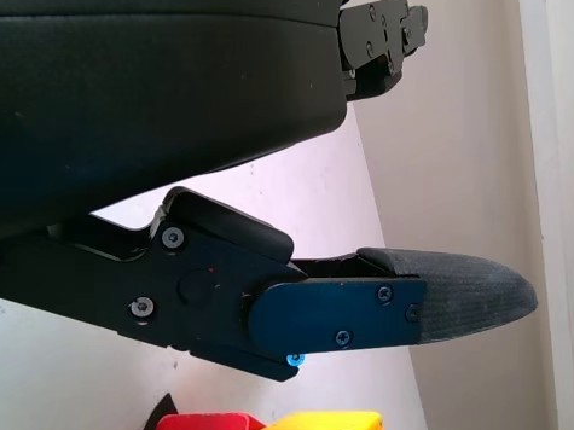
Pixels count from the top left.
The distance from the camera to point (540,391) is 28.6 in.
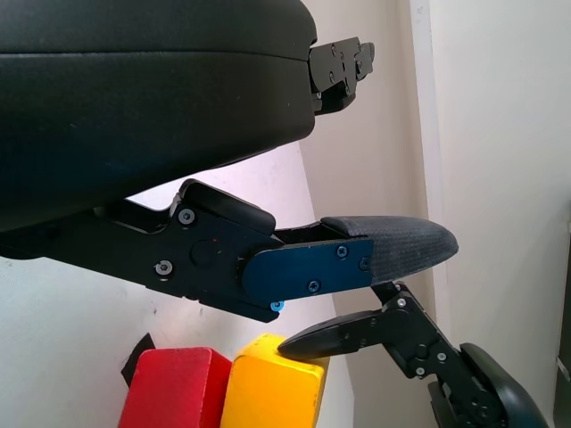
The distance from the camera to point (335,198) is 27.7 in.
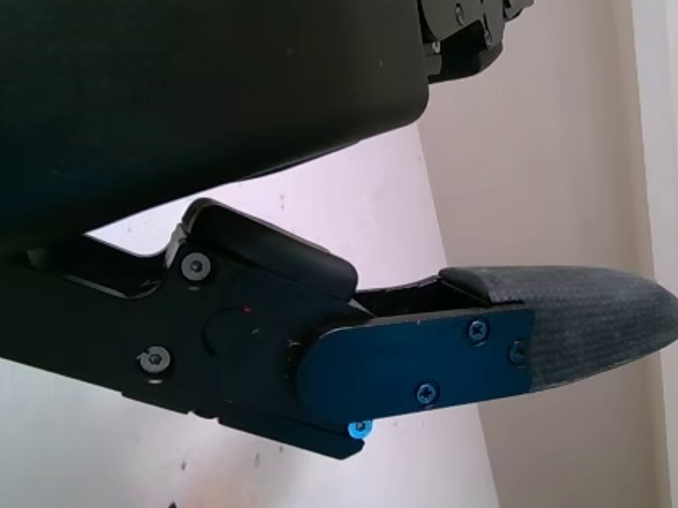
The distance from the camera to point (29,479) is 6.9 in.
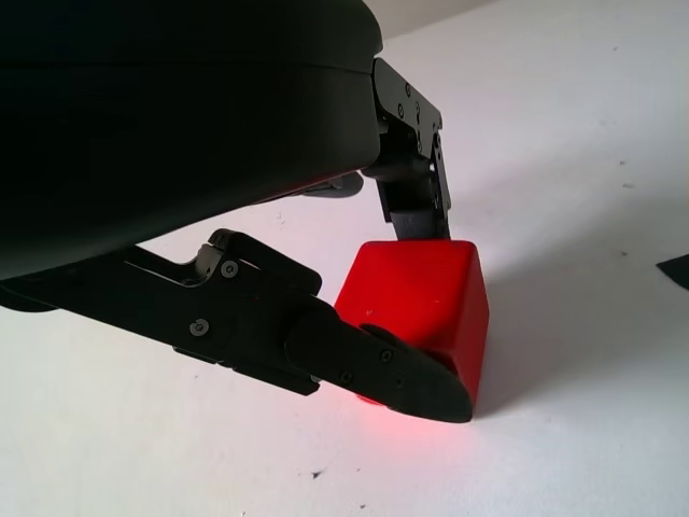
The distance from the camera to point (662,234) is 7.6 in.
